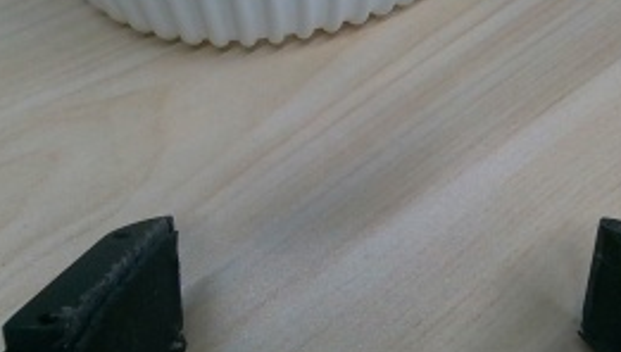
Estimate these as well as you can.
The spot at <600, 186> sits 11.9 cm from the camera.
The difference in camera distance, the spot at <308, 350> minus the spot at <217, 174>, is -2.3 cm.
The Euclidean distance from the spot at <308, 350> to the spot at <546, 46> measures 10.6 cm.
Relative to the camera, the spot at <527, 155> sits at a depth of 12.5 cm.
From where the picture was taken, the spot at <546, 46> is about 14.3 cm away.
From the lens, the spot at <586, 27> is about 14.6 cm away.
